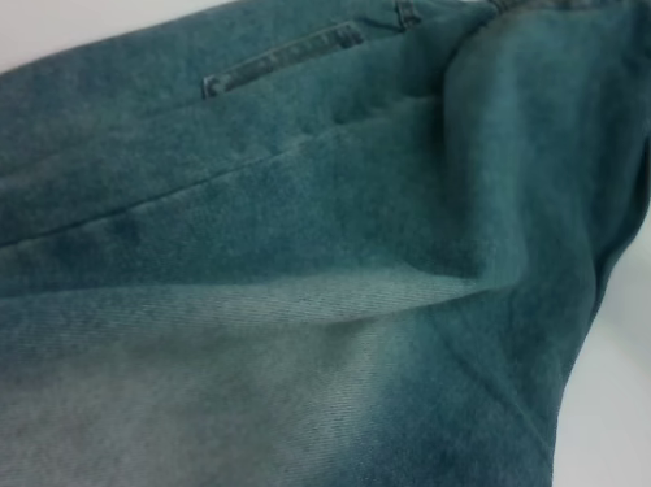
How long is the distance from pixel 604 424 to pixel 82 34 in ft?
0.866

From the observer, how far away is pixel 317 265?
296 millimetres

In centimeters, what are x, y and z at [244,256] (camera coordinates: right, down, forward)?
(-2.9, 0.5, 28.1)

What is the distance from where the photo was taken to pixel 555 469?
0.308 meters

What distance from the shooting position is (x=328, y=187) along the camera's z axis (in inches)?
12.46

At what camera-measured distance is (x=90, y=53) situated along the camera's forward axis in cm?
29.9

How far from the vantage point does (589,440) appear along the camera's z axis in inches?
12.87

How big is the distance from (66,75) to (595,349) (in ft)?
0.826

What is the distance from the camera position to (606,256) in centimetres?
39.8

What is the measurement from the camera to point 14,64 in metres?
0.280

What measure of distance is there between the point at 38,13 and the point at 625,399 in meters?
0.290

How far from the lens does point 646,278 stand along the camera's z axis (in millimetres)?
412

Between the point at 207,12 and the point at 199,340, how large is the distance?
0.510 ft

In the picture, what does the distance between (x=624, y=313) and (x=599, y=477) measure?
0.316 feet

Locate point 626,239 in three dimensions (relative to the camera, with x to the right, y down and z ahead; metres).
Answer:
(0.158, -0.002, 0.414)

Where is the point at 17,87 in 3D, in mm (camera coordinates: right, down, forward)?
(-107, -54, 278)

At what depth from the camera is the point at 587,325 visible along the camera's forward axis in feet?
1.177
